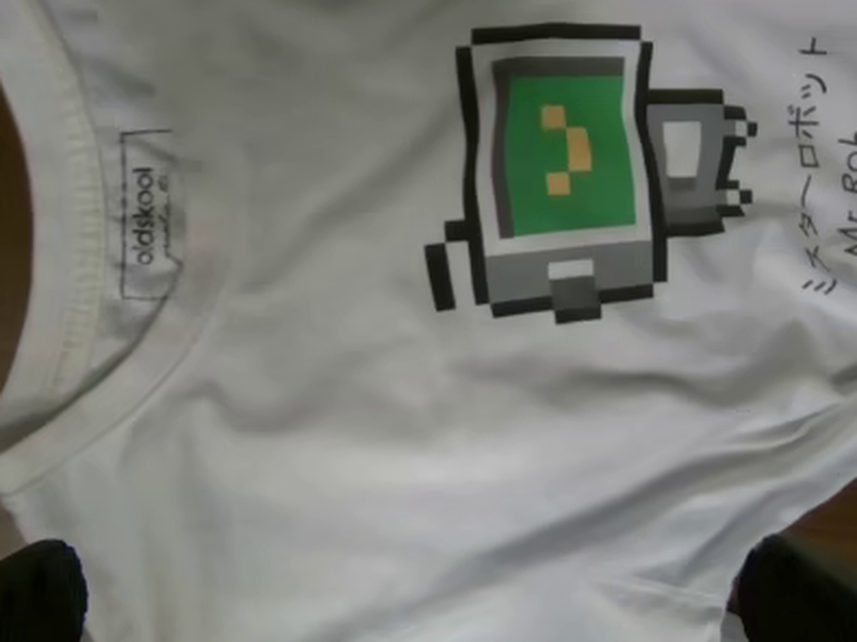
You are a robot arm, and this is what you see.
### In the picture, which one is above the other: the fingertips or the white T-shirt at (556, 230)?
The white T-shirt at (556, 230)

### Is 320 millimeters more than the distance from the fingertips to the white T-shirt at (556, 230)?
Yes

